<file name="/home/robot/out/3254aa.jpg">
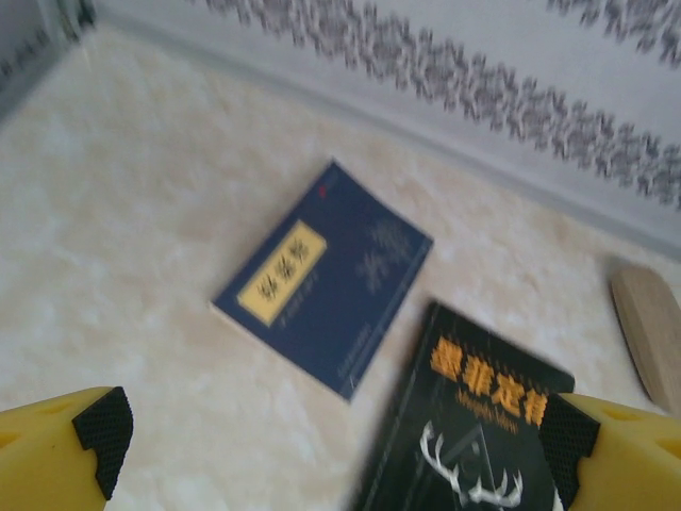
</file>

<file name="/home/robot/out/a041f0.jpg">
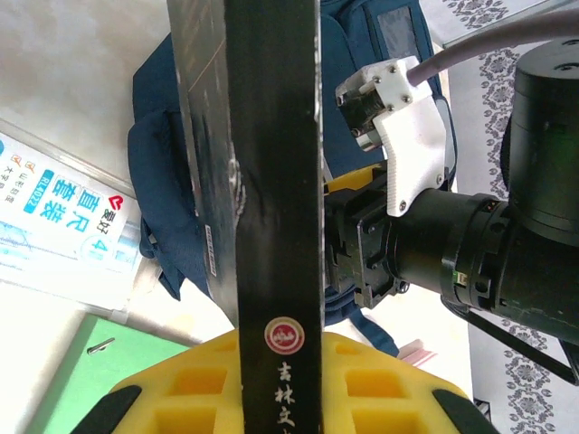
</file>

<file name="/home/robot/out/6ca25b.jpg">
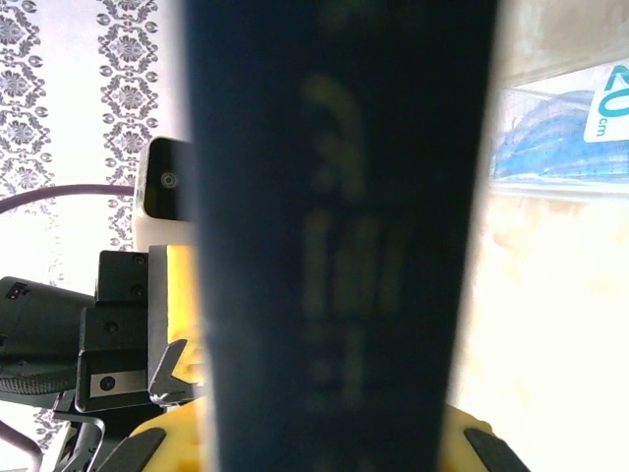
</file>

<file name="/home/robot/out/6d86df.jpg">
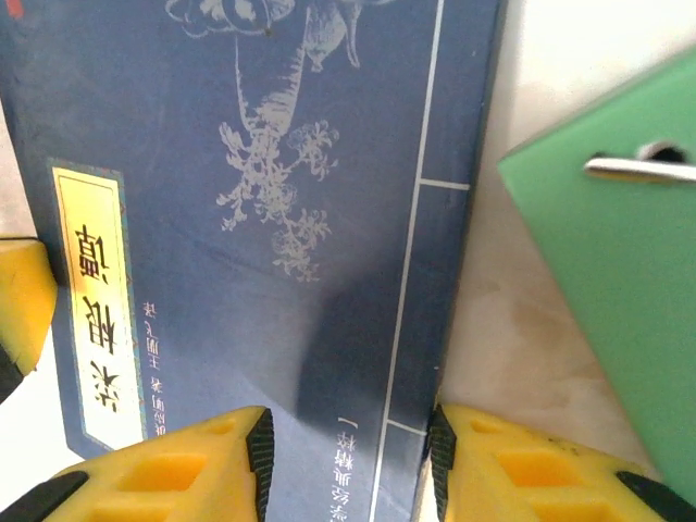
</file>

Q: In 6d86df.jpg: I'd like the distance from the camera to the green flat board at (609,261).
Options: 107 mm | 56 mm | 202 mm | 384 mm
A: 56 mm
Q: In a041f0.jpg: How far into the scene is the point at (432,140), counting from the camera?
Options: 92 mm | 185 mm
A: 185 mm
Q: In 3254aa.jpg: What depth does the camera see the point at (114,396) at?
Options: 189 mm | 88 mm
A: 88 mm
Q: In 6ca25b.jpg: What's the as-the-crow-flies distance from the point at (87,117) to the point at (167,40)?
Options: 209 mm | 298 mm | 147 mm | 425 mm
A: 147 mm
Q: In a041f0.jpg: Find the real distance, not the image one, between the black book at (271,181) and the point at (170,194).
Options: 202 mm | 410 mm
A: 202 mm
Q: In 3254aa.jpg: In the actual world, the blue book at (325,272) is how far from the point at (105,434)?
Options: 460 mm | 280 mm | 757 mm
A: 280 mm
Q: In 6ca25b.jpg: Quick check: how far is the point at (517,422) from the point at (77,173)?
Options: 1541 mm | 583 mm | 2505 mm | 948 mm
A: 583 mm
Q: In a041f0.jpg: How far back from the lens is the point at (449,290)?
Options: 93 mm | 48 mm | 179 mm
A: 179 mm
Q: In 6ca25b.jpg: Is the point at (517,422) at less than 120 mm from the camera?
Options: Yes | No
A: No
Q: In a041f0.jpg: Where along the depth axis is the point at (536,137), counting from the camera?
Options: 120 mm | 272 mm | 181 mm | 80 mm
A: 120 mm
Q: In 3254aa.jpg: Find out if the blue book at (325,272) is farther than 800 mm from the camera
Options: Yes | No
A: No
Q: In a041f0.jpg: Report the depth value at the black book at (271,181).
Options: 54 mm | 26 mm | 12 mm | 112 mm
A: 54 mm
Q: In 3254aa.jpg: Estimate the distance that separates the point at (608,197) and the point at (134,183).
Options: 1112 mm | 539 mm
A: 539 mm
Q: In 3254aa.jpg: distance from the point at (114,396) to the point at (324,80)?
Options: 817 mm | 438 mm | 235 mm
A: 438 mm
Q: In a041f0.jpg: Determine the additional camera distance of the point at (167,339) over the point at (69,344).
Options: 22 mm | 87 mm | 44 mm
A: 44 mm
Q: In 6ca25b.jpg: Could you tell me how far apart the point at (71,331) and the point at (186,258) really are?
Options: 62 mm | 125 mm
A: 125 mm
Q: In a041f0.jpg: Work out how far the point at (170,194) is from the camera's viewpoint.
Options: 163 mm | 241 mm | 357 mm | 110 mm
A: 241 mm
